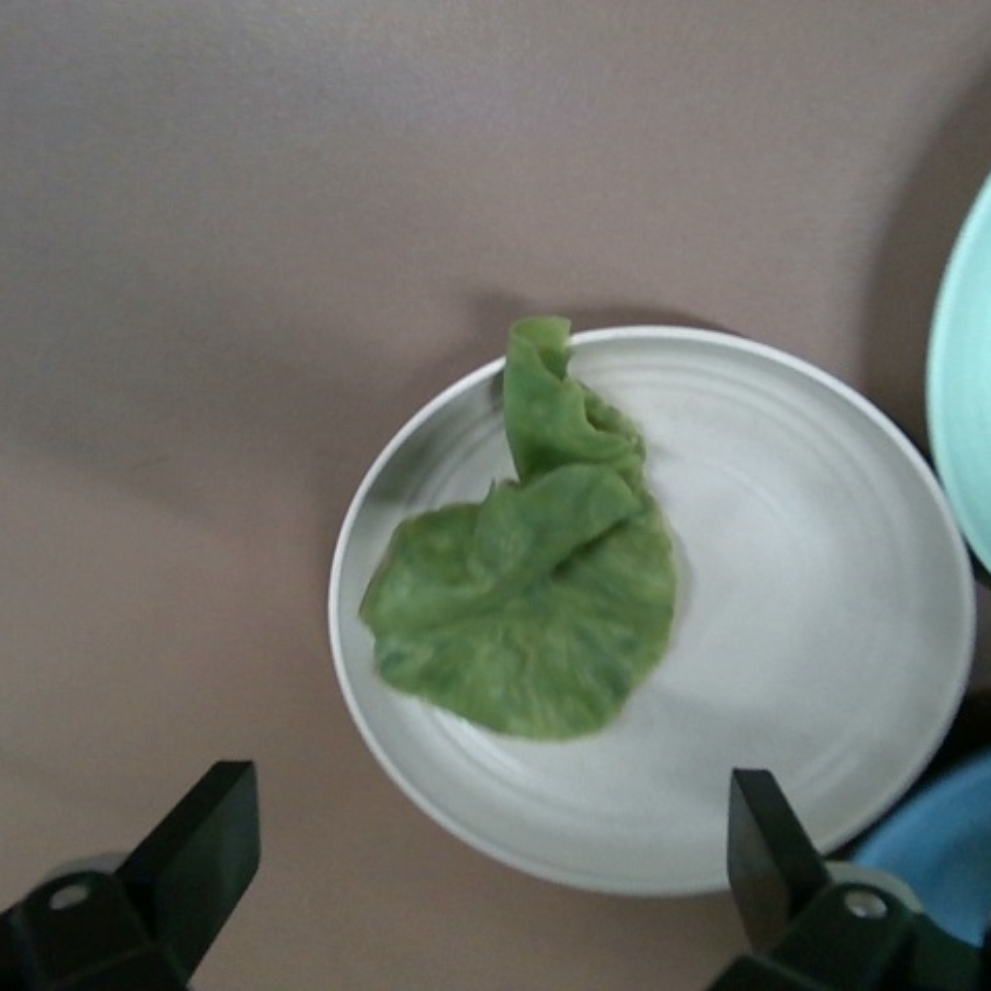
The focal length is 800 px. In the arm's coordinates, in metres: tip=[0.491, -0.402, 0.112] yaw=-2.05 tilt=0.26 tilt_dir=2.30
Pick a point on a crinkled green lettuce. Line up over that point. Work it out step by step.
Crinkled green lettuce: at (519, 608)
Where the gripper would land: (541, 595)
Error right in the picture ≈ -0.007 m
Error up in the picture ≈ -0.006 m
Picture right, in the arm's axes = (cos(yaw), sin(yaw)) = (cos(-2.05), sin(-2.05)) = (-0.461, -0.887)
Picture up, in the arm's axes = (-sin(yaw), cos(yaw)) = (0.887, -0.461)
Move = error right * picture right + error up * picture up = -0.007 * (-0.461, -0.887) + (-0.006) * (0.887, -0.461) = (-0.002, 0.009) m
Target = tip + move = (0.491, -0.402) + (-0.002, 0.009) = (0.489, -0.393) m
Length of the move = sqrt((-0.002)^2 + 0.009^2) = 0.009 m
Lined up before the move (within 0.02 m)? 0.009 < 0.02, so yes
